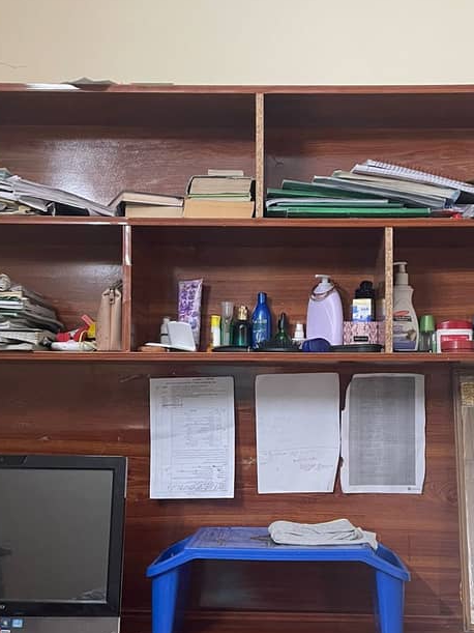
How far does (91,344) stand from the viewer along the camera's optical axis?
1.76m

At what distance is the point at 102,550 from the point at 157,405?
40 centimetres

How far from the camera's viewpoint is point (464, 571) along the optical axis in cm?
179

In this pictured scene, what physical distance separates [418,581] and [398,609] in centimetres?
29

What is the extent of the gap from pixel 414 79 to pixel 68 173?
0.89 meters

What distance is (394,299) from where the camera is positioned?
1815 mm

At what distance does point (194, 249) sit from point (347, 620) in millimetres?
967

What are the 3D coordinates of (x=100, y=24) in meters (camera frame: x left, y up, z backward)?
(0.34, 0.73, -2.04)

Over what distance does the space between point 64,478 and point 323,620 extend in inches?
27.4

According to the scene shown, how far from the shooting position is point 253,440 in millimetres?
1924

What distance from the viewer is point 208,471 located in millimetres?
1901

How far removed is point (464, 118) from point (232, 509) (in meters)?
1.09

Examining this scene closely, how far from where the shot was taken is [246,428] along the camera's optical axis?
6.32 feet

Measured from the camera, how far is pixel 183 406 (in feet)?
6.30

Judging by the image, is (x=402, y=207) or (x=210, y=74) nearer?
(x=402, y=207)

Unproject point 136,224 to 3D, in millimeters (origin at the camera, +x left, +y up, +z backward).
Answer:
(218, 199, -1731)

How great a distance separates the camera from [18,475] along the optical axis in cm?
170

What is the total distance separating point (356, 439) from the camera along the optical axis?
189 cm

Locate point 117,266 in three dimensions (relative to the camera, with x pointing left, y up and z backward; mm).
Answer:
(295, 121, -1966)
